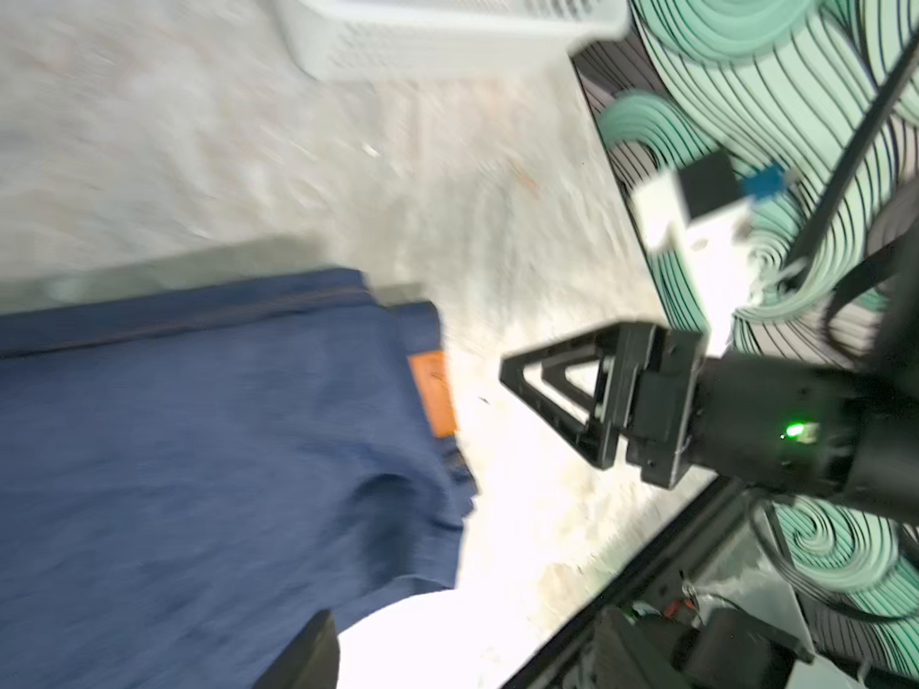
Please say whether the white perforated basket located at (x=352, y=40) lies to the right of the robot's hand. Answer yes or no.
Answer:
no
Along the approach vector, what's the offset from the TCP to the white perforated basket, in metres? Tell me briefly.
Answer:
About 0.312 m, forward only.
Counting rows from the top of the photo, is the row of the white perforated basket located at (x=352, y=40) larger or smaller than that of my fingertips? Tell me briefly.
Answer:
The row number is smaller for the white perforated basket located at (x=352, y=40).
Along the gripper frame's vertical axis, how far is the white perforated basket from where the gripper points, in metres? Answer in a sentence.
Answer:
Shift 0.157 m up to line up.
